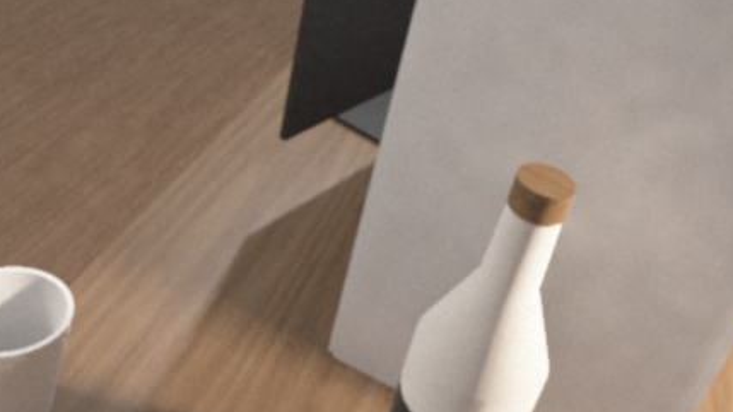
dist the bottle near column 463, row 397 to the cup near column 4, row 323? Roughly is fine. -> 34 cm
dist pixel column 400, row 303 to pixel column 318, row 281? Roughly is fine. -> 15 cm
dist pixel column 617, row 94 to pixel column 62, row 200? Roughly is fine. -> 185 cm
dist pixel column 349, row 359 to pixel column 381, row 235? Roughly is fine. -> 13 cm
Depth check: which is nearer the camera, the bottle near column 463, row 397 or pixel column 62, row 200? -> the bottle near column 463, row 397
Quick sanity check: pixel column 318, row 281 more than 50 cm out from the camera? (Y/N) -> Y
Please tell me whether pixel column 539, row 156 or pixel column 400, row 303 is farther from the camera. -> pixel column 400, row 303
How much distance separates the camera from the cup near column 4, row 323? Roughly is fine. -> 60 cm
